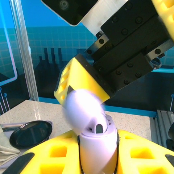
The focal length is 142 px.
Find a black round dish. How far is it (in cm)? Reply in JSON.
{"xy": [30, 132], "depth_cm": 54.5}
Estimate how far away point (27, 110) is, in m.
0.723
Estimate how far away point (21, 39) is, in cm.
75.2
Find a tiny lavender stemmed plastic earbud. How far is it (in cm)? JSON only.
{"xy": [99, 127], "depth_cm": 6.8}
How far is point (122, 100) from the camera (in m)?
0.746
